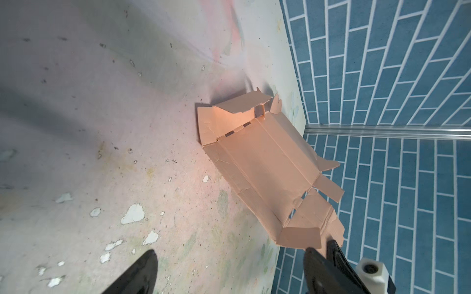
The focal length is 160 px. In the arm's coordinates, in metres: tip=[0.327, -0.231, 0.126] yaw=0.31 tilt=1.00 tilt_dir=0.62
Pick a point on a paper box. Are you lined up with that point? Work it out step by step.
Paper box: at (270, 166)
Going straight down, the gripper lands at: (127, 205)
Offset right in the image ~ 0.182 m
Offset up in the image ~ 0.005 m
Image right, in the arm's axes = (cos(yaw), sin(yaw)) = (cos(0.31), sin(0.31)) = (0.952, 0.305)
Image up, in the arm's axes = (-sin(yaw), cos(yaw)) = (-0.305, 0.952)
Move = offset right * image right + offset up * image up = 0.182 * (0.952, 0.305) + 0.005 * (-0.305, 0.952) = (0.172, 0.060) m
Target = tip + move = (0.327, -0.231) + (0.172, 0.060) = (0.499, -0.171) m
Distance to move = sqrt(0.172**2 + 0.060**2) = 0.182 m
Lined up (within 0.02 m)? 0.182 >= 0.02, so no
